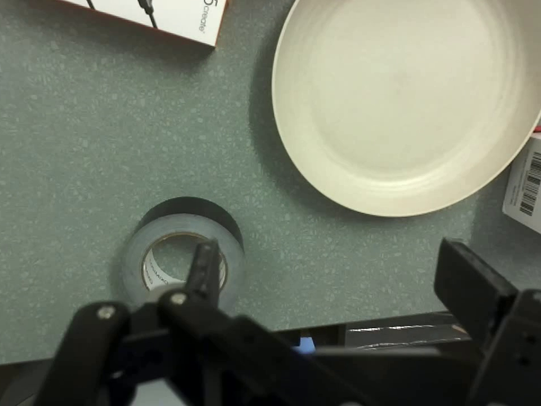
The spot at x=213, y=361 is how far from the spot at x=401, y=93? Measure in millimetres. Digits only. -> 365
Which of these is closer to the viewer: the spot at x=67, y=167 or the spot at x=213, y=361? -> spot at x=213, y=361
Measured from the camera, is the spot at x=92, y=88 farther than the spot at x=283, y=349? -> Yes.
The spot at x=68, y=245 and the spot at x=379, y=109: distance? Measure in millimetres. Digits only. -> 339
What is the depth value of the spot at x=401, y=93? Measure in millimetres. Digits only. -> 401
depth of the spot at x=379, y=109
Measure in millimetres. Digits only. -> 404
